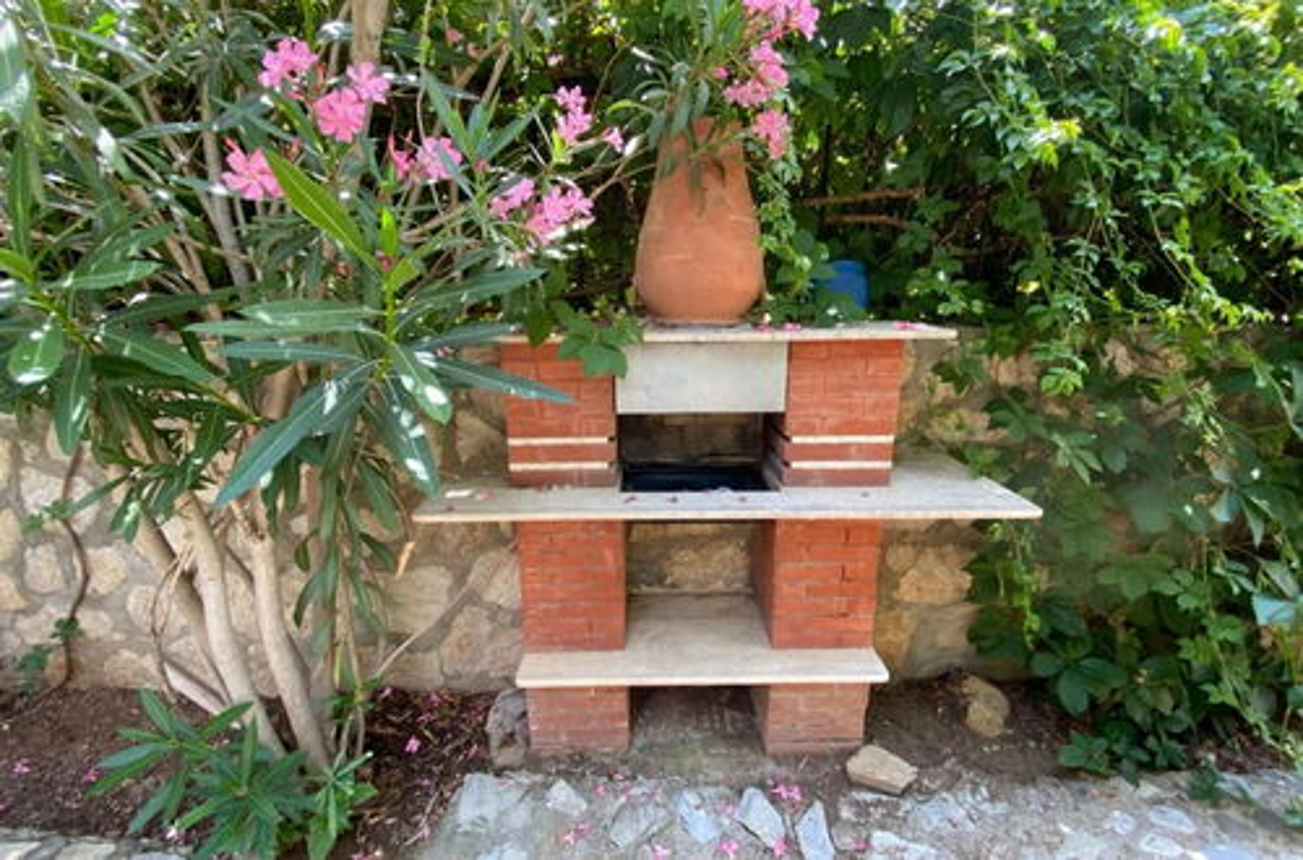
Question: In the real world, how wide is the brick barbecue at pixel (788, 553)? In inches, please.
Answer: Roughly 55.7 inches.

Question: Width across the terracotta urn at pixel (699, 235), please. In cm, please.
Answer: Roughly 31.4 centimetres.

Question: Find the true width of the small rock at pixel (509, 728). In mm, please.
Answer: Roughly 125 millimetres.

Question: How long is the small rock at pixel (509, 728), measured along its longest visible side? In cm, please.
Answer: Roughly 22.7 centimetres.

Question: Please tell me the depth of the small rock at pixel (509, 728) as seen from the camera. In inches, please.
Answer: Roughly 96.7 inches.

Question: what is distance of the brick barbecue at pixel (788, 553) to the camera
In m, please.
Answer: Roughly 2.280 metres.

